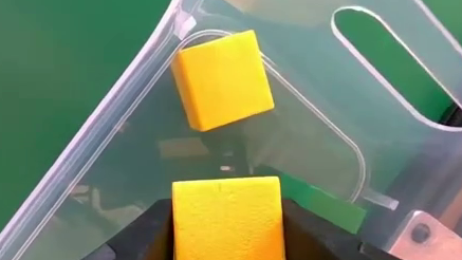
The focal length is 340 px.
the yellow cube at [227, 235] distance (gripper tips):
2.0 centimetres
